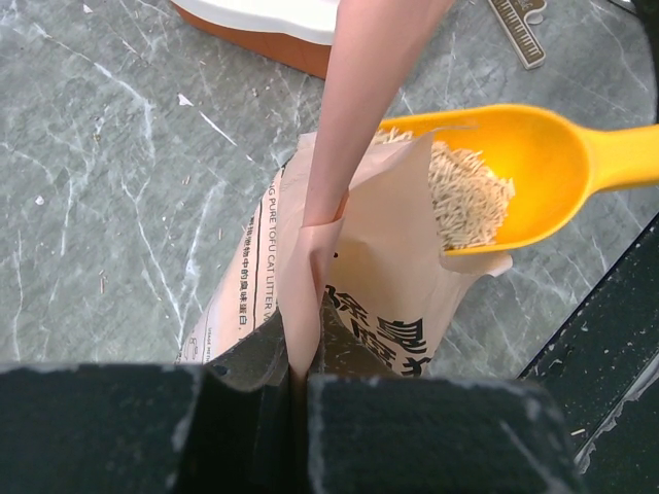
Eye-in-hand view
### In terms of depth, which comes first from the camera: the point at column 163, row 142 or the point at column 414, row 34?
point at column 414, row 34

### For the point at column 371, row 236 and the point at column 200, row 186, which is farther from the camera?
point at column 200, row 186

### Distance, the point at column 21, row 347 to the point at column 200, row 186 (mm)? Roughly is fine. Leave out the unit.
215

### Can you tell how far the point at column 54, row 246 is from the camera (mm)? Roughly is fine. Leave out the unit.
386

### What distance is the point at column 21, row 347 from the camera at (mm)? Roughly is fine. Leave out the unit.
358

